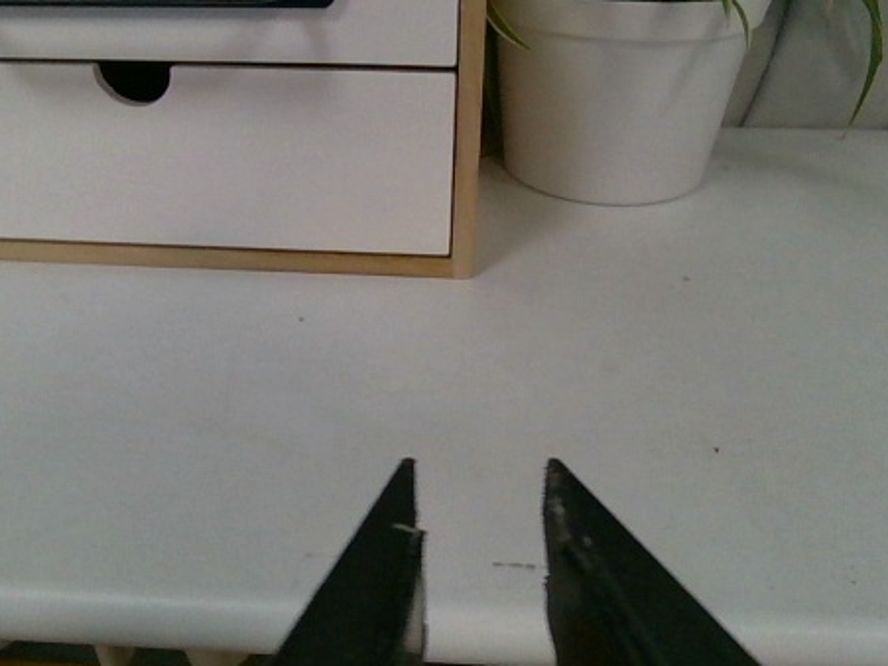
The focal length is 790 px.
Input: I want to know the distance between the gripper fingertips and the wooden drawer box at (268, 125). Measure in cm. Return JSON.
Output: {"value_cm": 32.1}
